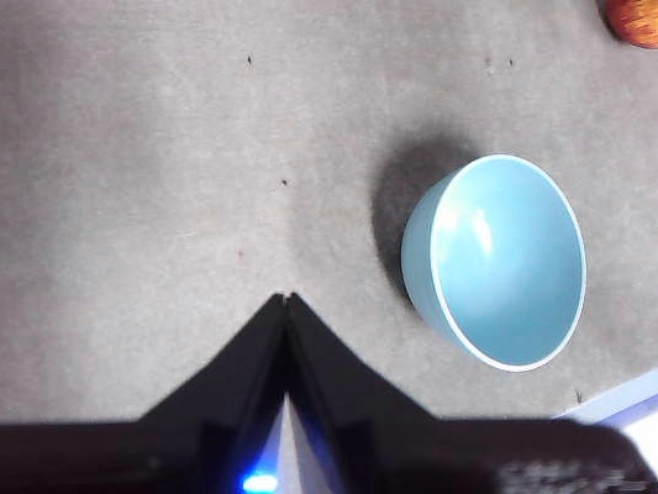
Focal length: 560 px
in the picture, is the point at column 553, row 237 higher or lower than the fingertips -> Higher
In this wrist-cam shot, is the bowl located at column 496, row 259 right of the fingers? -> Yep
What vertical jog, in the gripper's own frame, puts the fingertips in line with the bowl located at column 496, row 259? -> Down: 100 mm
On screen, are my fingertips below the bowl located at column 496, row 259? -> Yep
